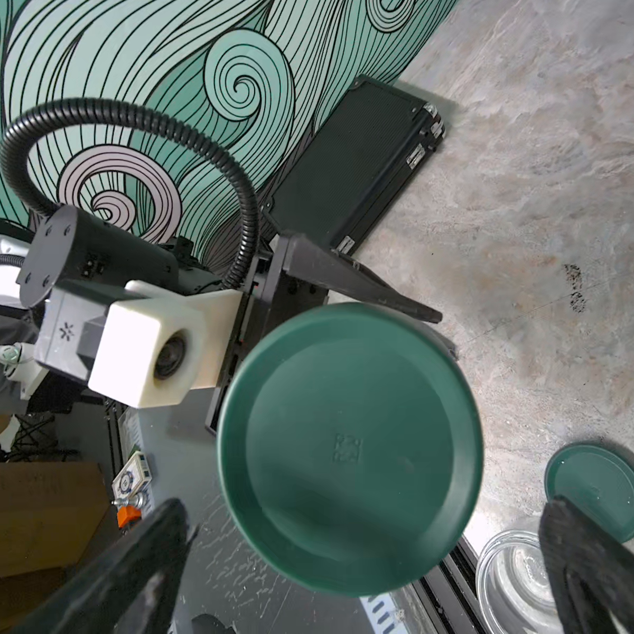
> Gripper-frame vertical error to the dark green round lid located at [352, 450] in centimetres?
0.3 centimetres up
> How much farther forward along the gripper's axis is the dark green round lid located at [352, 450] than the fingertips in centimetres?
1.9 centimetres
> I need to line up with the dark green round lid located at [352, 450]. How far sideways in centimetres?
0.2 centimetres left
